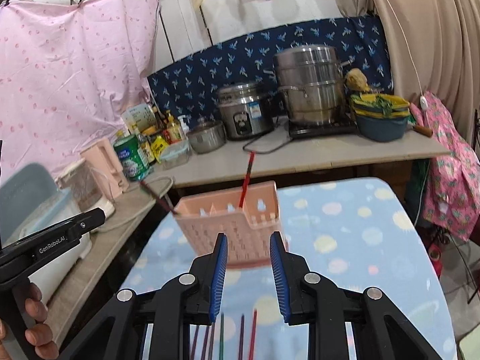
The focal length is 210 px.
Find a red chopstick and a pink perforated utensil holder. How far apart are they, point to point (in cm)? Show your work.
Red chopstick: pixel (247, 178), depth ≈ 35.9 cm
Pink perforated utensil holder: pixel (201, 218), depth ≈ 33.2 cm
Difference across the image ≈ 10.0 cm
Depth difference = 35.9 − 33.2 = 2.7 cm
Total distance = √(difference across the image² + depth difference²) = √(10.0² + 2.7²) = 10.4 cm
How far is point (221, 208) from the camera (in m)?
0.400
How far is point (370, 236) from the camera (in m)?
0.362
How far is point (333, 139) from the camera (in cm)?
74.5
